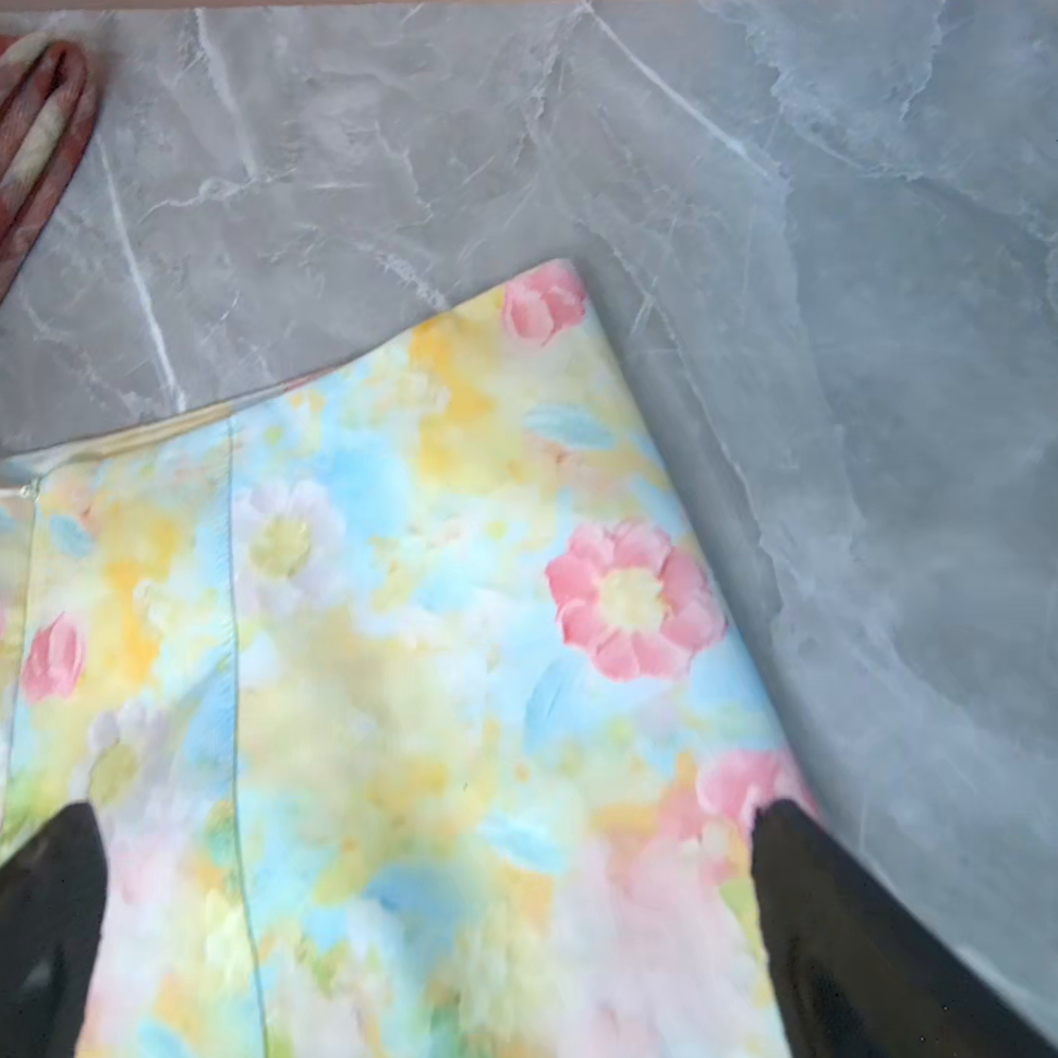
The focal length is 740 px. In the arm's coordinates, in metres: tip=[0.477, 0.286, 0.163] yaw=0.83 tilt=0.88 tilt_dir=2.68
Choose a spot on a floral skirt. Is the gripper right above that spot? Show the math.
Floral skirt: pixel (338, 620)
Spot straight below the gripper: (573, 771)
Error right in the image ~ -0.081 m
Error up in the image ~ 0.046 m
Image right, in the arm's axes = (cos(yaw), sin(yaw)) = (cos(0.83), sin(0.83)) = (0.675, 0.738)
Image up, in the arm's axes = (-sin(yaw), cos(yaw)) = (-0.738, 0.675)
Move = error right * image right + error up * image up = -0.081 * (0.675, 0.738) + 0.046 * (-0.738, 0.675) = (-0.089, -0.029) m
Goal = tip + move = (0.477, 0.286) + (-0.089, -0.029) = (0.388, 0.257) m
Length of the move = sqrt((-0.089)**2 + (-0.029)**2) = 0.094 m
Lined up (within 0.02 m)? 0.094 >= 0.02, so no
